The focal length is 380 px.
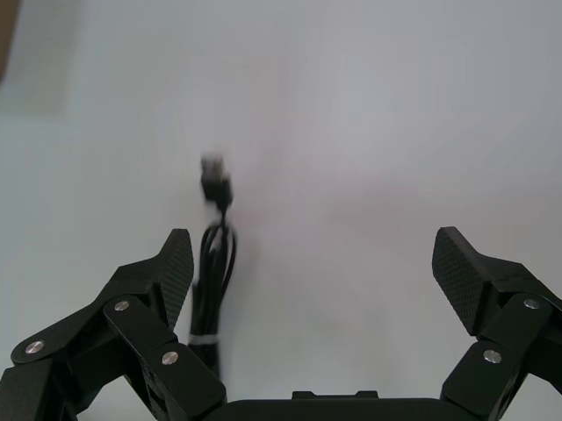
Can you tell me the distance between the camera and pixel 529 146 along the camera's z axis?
24.3cm

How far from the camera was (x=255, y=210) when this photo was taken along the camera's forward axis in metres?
0.234

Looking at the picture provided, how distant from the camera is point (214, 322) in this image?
223 mm

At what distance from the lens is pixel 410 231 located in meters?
0.234

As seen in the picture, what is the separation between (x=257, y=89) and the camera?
24.5cm

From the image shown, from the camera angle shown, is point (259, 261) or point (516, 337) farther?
point (259, 261)

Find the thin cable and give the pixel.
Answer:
[215,254]

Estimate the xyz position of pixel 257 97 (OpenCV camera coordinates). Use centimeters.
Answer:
(-1.5, -7.2, 24.4)

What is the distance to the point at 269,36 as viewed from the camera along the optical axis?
251 mm

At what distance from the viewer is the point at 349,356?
22.2 cm

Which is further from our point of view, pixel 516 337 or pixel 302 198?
pixel 302 198

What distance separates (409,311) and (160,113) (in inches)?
7.72

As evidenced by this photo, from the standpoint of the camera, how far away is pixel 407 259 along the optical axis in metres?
0.232

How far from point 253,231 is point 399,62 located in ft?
0.481

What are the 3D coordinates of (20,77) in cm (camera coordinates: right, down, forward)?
(-16.8, -8.6, 24.7)

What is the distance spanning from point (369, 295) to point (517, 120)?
15.0 cm

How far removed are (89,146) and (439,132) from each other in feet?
0.726
